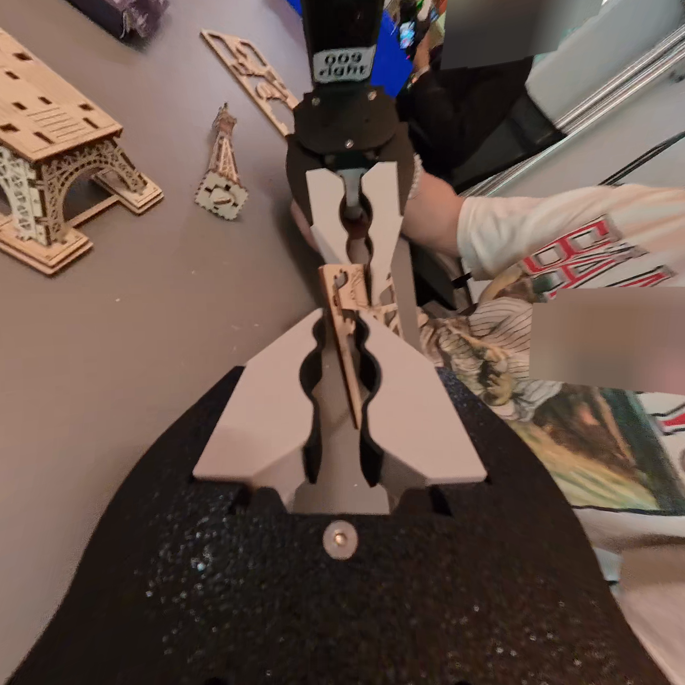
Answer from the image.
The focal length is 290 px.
The 3D distance between the spot at (487, 363) and the spot at (396, 227) comes to 22.4cm.
The 3D distance between the spot at (665, 476) and the spot at (323, 650) comes to 31.8cm.
The 3D distance between the spot at (162, 40) and the spot at (411, 362) comes to 33.4cm.
Between the spot at (402, 204) and the spot at (323, 650), the more distant from the lens is the spot at (402, 204).
The camera sees the spot at (411, 362) at a depth of 9.9cm.
